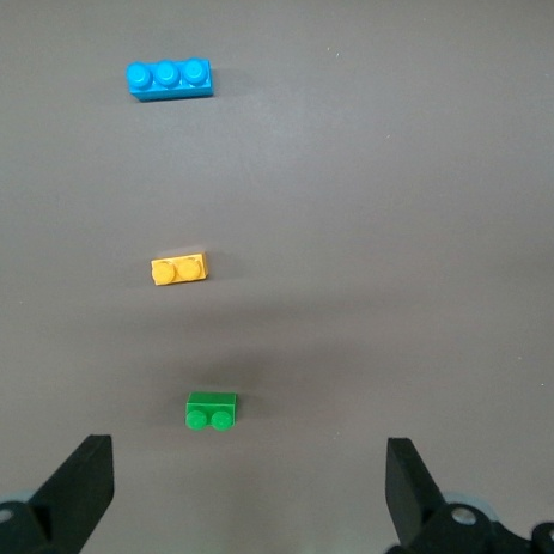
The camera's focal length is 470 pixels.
The green two-stud brick near (212, 412) — how wide is it in reality?
[A] 2.0 centimetres [B] 4.4 centimetres [C] 9.6 centimetres [D] 0.9 centimetres
-> B
Can you estimate how long the green two-stud brick near (212, 412) is?
[A] 11.9 centimetres [B] 6.4 centimetres [C] 40.5 centimetres [D] 21.9 centimetres
-> B
What is the Euclidean distance between the blue three-stud brick near (171, 78) and the yellow block near (180, 271)?
[A] 22.1 centimetres [B] 36.2 centimetres
-> A
